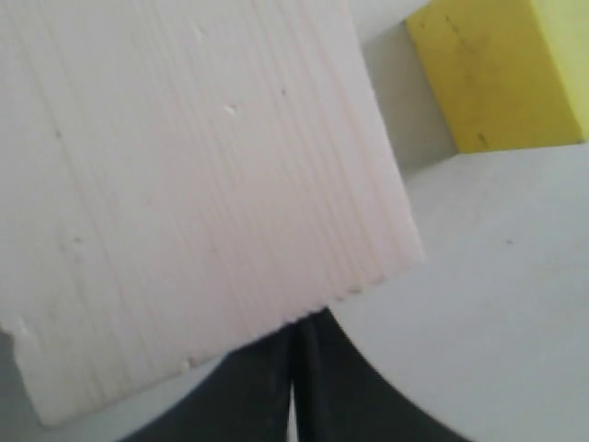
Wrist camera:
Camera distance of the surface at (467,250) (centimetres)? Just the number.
19.4
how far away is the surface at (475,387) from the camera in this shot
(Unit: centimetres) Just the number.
19.8
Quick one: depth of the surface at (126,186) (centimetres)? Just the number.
7.7
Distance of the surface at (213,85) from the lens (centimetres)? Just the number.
8.0
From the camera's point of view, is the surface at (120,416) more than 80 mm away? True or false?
true
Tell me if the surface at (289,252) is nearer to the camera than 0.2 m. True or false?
true
